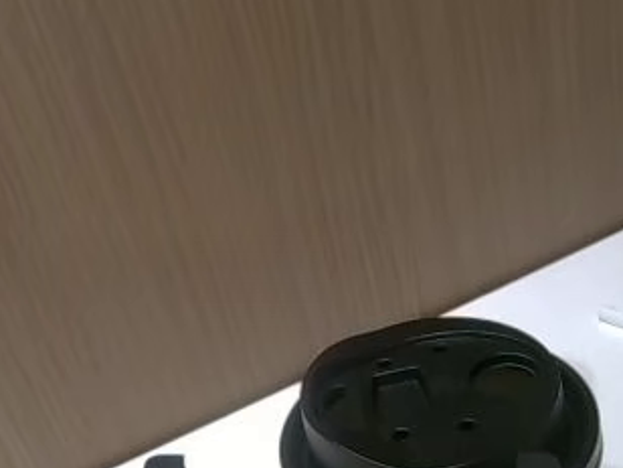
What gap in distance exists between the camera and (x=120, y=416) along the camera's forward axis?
383 mm

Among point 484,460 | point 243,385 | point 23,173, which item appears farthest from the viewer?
point 243,385

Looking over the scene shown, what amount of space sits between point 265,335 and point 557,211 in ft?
0.630

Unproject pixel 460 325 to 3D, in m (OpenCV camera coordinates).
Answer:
(0.045, 0.028, 0.238)

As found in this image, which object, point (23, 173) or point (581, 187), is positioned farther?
point (581, 187)

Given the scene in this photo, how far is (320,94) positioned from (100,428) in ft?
0.627

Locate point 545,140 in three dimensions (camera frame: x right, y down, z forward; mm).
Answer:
(131, -51, 451)

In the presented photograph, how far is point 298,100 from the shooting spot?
1.237 ft

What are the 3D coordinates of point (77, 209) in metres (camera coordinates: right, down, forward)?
(-0.100, -0.010, 0.345)

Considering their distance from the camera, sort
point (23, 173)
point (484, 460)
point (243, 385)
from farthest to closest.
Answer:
1. point (243, 385)
2. point (23, 173)
3. point (484, 460)

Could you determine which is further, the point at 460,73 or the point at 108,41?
the point at 460,73

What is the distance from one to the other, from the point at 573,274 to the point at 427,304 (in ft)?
0.282

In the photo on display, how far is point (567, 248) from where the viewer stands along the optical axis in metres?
0.487

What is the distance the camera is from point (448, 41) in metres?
0.404

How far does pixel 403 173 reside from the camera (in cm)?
41.5

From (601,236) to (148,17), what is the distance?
30.8 centimetres

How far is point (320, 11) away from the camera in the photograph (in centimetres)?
36.9

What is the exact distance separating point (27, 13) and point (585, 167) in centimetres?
31.5

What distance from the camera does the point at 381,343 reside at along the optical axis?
23.6 centimetres

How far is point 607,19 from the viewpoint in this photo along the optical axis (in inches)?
17.51

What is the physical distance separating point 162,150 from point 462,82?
159 mm

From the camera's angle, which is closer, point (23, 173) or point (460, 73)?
point (23, 173)

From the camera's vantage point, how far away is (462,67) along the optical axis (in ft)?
1.351
